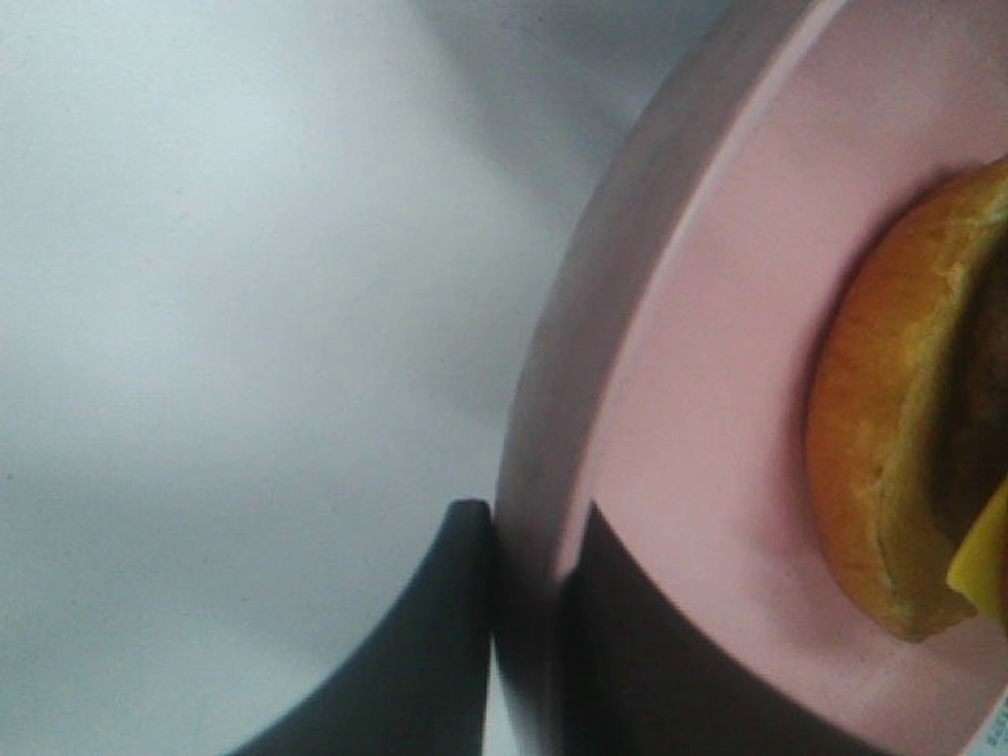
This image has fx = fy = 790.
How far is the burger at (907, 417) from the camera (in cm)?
14.9
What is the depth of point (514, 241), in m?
0.259
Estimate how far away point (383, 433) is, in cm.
25.2
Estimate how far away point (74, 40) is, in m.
0.173
